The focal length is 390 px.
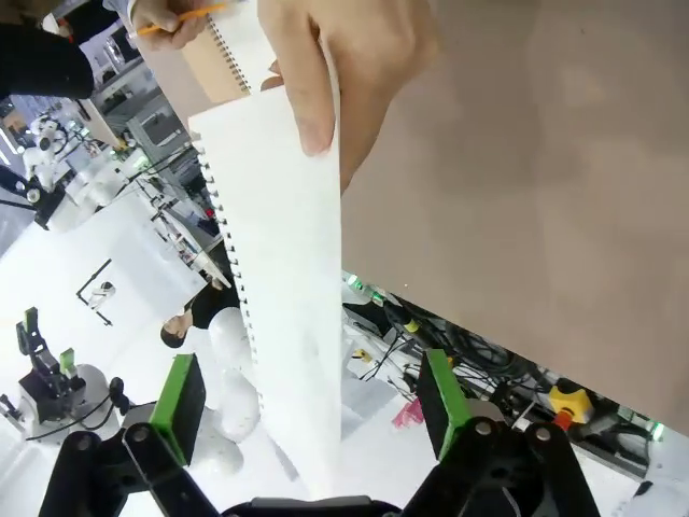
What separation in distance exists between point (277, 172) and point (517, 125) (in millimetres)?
165

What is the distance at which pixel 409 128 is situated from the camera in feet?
1.025

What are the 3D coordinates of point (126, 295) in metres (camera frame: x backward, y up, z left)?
(-2.335, -0.189, 1.459)

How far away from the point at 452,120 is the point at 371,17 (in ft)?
0.583

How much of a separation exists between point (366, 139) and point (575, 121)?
144 mm

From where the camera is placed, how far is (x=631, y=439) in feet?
1.990

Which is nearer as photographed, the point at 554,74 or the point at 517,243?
the point at 554,74

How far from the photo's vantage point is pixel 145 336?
2443 millimetres

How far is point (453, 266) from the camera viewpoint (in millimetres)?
421

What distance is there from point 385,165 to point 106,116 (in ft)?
6.577

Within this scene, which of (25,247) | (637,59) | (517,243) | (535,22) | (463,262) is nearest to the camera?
(637,59)

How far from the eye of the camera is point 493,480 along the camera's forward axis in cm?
8.7

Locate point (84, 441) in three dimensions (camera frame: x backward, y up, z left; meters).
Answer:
(-0.080, -0.046, 0.069)

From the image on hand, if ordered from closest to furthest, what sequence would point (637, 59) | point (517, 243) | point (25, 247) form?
point (637, 59), point (517, 243), point (25, 247)

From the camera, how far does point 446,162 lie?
31.1 cm

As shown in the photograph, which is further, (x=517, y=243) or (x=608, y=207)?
(x=517, y=243)

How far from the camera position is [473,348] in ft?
2.782

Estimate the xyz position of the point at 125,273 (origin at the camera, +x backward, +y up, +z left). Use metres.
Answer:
(-2.307, -0.038, 1.448)

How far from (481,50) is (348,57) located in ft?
0.447

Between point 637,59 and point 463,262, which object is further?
point 463,262

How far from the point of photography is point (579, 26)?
15.2 centimetres

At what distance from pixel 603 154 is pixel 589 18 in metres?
0.087

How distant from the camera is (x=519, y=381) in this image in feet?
2.476
